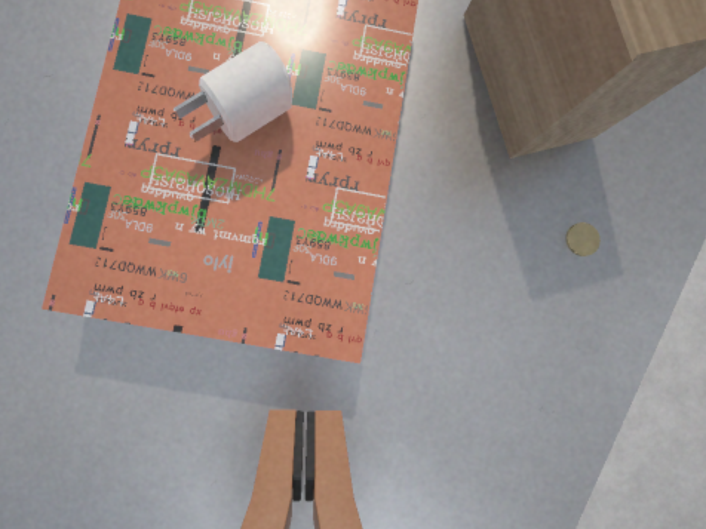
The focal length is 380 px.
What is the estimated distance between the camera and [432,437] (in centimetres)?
20.7

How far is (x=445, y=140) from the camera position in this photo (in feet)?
0.78

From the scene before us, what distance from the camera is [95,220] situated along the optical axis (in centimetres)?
17.0

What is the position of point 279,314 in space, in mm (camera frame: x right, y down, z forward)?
(-35, 25, 175)

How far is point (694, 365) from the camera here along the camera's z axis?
3.417 feet

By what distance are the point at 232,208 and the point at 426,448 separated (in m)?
0.16

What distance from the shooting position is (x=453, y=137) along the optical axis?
0.781ft

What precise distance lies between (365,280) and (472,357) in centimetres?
8.4

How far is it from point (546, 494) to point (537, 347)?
0.08 metres

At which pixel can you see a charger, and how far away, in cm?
(242, 94), 15.8 cm

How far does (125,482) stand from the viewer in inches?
7.12

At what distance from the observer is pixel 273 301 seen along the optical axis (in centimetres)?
17.6

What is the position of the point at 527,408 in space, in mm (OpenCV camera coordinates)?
(98, 82, 217)

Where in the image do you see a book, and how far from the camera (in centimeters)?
(267, 194), 18.4 centimeters

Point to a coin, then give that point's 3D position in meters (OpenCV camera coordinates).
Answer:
(583, 239), at (0.135, -0.014, 0.237)

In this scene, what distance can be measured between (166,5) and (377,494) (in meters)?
0.28

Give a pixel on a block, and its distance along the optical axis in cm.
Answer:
(599, 27), 16.7 cm

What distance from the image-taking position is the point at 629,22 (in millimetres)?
158
